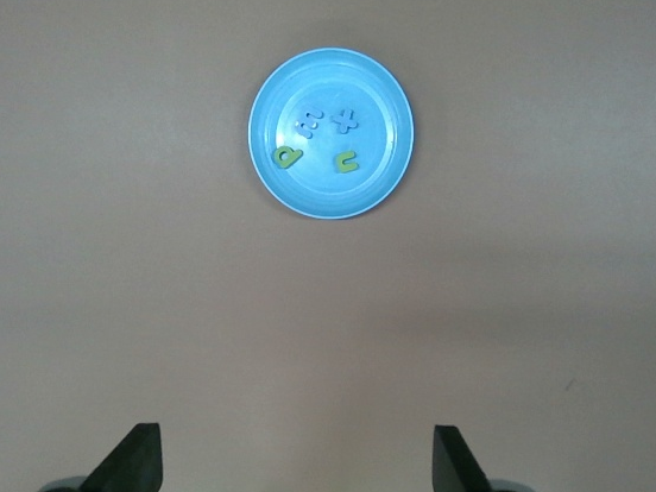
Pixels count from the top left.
Operator: camera frame: the location of the green p-like letter at (287, 156) relative to the blue plate at (330, 126), as left/right, up/down, forward/back distances? Use centimeters. Use signs: + is right and down and forward.
Robot: -5.5, 3.5, 0.7
Operator: The blue plate at (330, 126) wider than 8 centimetres?
Robot: yep
